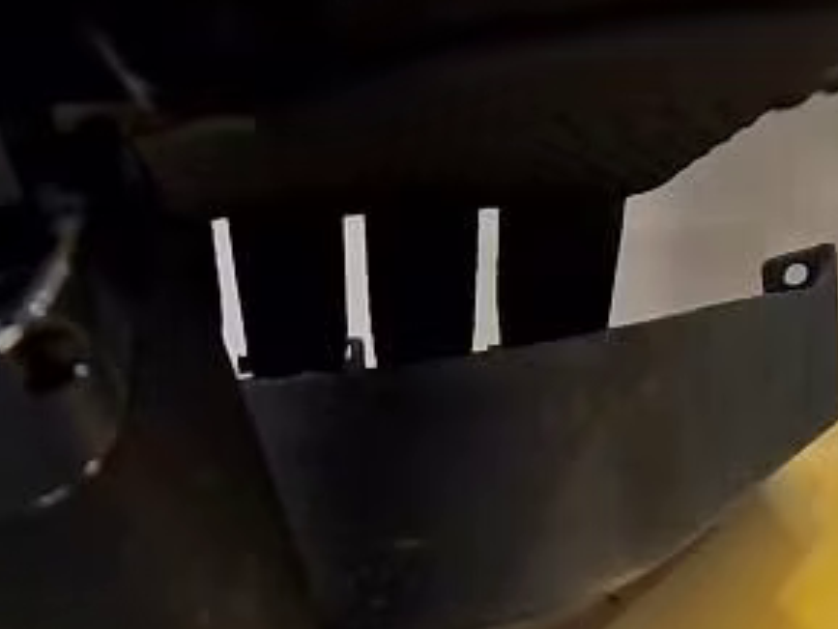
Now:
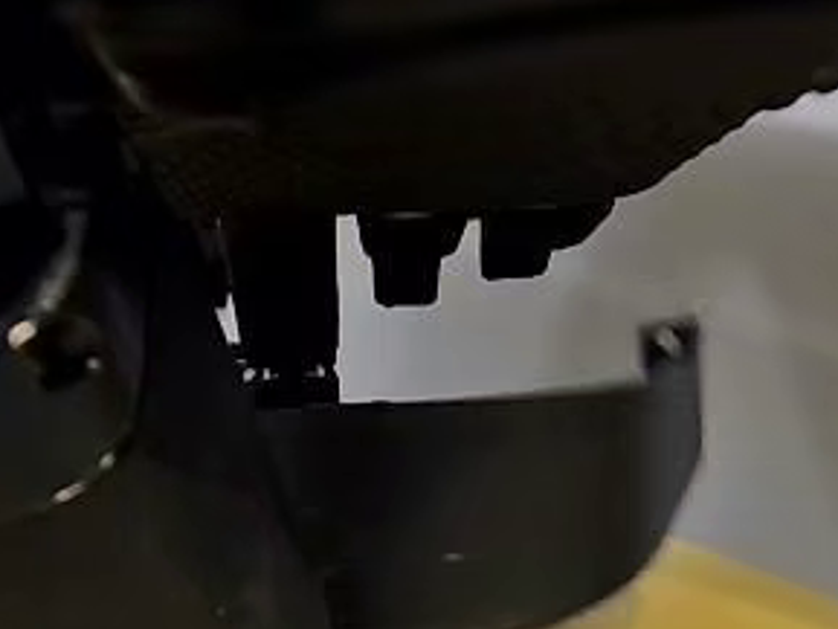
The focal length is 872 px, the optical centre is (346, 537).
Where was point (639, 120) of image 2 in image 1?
on the gripper
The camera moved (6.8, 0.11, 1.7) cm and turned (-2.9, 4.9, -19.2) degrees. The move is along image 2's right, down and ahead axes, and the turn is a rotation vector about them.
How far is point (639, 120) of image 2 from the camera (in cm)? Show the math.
Same point in image 1: it moves with the camera, so can't triangulate
Depth by eye ≈ 5.5 cm
